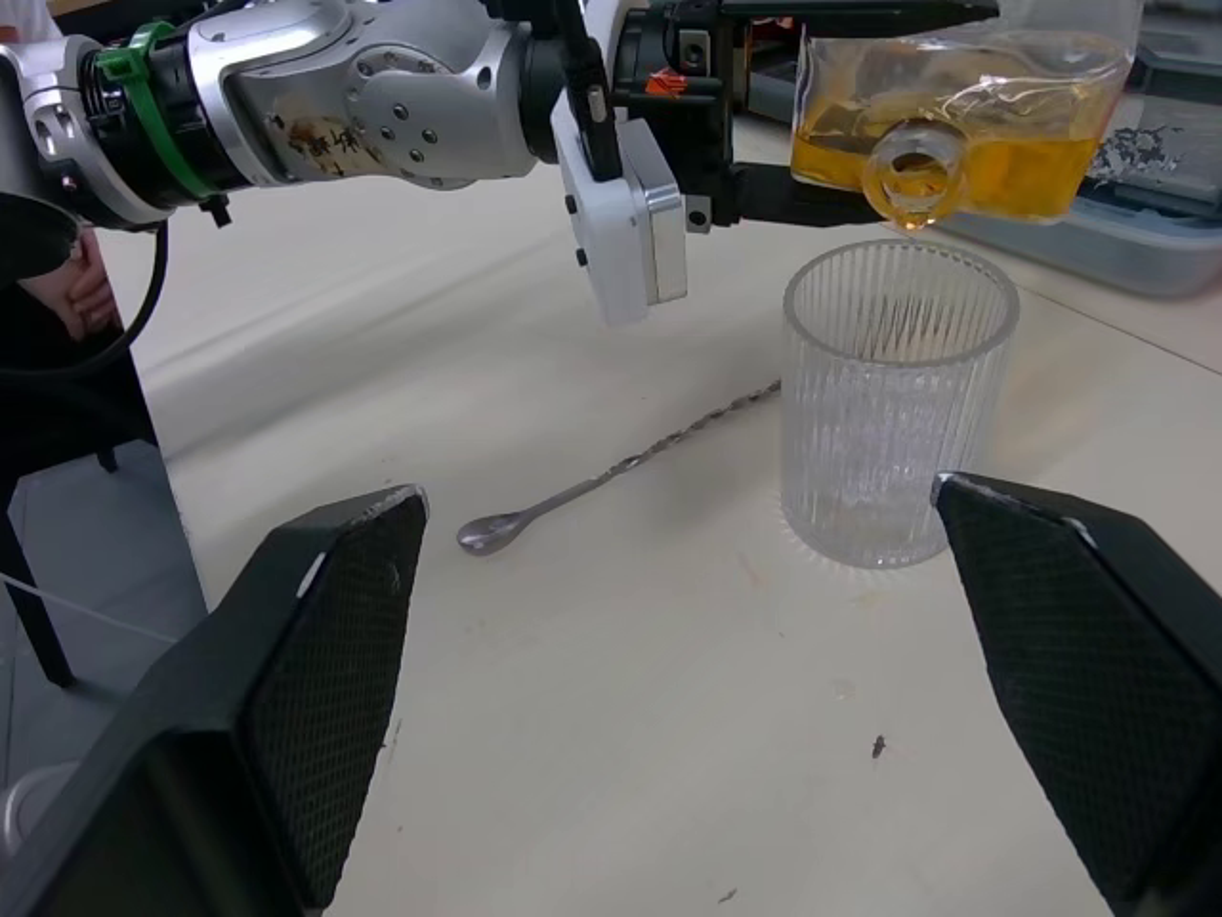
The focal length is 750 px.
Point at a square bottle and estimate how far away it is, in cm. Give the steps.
Pixel: (955, 125)
Endpoints: (793, 134), (1109, 114)
Size in the image = √((1109 - 793)² + (134 - 114)²) = 317 px
Physical size ≈ 8.6 cm
Distance = focal length · physical size / size in the image = 750 · 8.6 / 317 = 20.3 cm
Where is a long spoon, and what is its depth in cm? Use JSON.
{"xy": [621, 470], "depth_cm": 31.4}
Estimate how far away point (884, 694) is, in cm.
23.3
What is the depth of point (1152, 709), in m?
0.064
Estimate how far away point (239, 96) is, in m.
0.248
